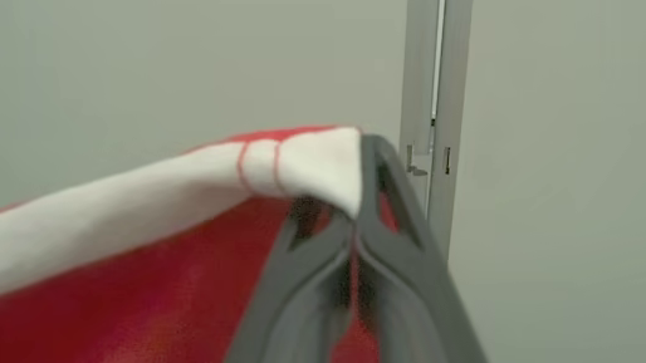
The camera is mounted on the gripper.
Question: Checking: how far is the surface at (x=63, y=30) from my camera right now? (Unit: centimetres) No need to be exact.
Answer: 82 cm

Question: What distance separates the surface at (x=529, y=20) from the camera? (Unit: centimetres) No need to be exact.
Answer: 65 cm

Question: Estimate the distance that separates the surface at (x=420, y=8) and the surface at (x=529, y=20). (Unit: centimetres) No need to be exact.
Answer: 12 cm

